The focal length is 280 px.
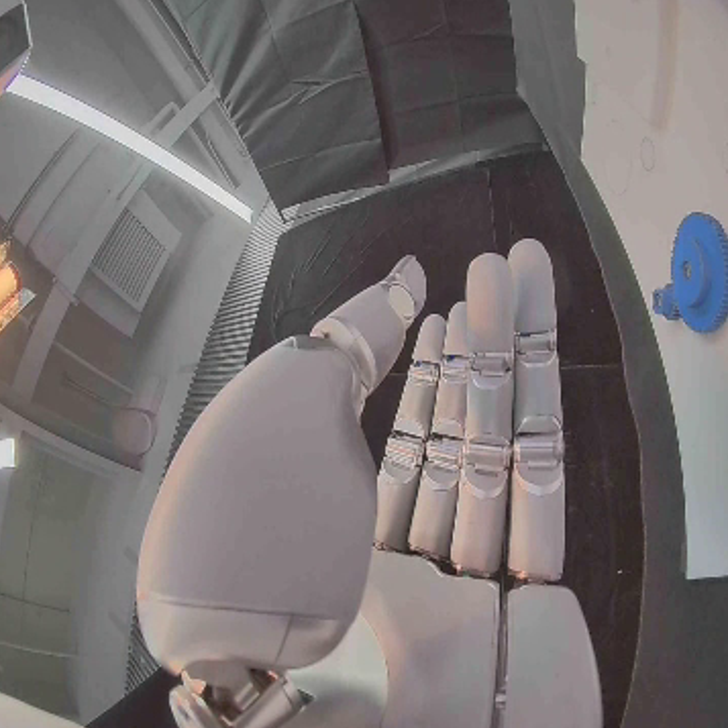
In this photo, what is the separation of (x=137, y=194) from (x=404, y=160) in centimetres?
169.4

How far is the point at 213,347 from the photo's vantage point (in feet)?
4.10

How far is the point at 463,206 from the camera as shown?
916mm

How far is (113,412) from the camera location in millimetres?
1196

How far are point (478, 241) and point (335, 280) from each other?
0.53m

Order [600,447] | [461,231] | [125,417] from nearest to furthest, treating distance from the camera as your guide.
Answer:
1. [600,447]
2. [461,231]
3. [125,417]

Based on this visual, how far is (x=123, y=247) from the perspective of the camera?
129.0 centimetres

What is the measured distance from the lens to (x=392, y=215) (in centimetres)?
107.3

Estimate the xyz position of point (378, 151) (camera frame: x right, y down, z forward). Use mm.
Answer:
(65, -728, 1063)

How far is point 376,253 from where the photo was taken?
3.314 feet

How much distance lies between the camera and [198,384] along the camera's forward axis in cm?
118.5

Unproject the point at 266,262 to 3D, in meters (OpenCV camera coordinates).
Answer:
(-0.516, -0.441, 1.382)

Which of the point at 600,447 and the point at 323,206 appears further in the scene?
the point at 323,206

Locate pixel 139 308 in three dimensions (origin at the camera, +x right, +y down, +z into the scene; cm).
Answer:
(-142.1, -30.9, 140.2)

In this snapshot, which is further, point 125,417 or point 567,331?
point 125,417

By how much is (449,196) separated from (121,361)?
73.82 inches

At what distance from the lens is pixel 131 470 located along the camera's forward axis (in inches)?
44.74

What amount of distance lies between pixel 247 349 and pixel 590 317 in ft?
4.03

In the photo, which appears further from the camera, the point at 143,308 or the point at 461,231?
the point at 143,308

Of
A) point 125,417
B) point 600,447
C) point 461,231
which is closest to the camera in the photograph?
point 600,447

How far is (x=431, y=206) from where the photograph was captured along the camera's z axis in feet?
3.25

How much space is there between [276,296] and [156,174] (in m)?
1.37

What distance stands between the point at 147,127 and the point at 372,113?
62.54 inches
